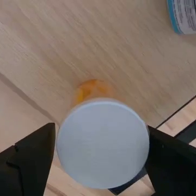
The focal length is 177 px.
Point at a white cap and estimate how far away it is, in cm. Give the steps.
Pixel: (103, 142)
Endpoints: (70, 176), (134, 111)
Apparent span = √((134 - 70)² + (176 - 111)²) = 91 px
Physical span ≈ 4.2 cm
Distance from the camera = focal length · physical span / apparent span = 177 · 4.2 / 91 = 8.2 cm
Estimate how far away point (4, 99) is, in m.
0.305
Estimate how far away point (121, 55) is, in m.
0.136
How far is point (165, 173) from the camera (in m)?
0.076
